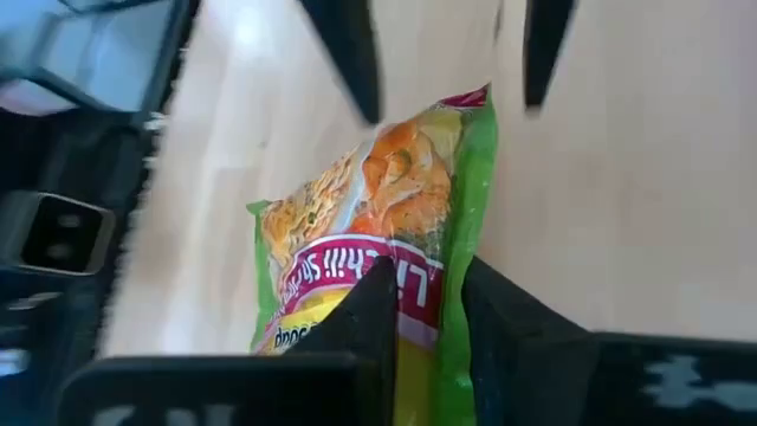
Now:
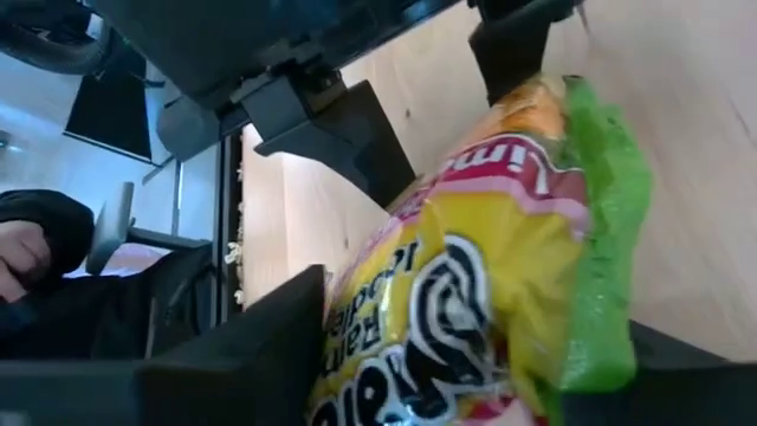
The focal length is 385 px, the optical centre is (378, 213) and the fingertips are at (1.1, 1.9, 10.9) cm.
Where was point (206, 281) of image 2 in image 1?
[121, 139]
